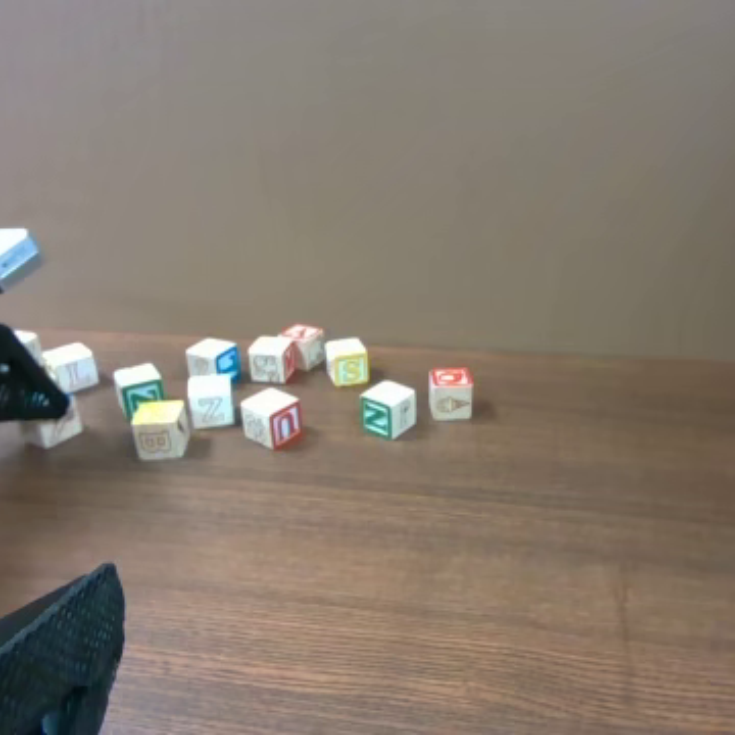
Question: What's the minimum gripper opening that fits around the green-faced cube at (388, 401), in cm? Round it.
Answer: The green-faced cube at (388, 401): about 4 cm.

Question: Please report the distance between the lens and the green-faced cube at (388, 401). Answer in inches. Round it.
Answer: Roughly 19 in.

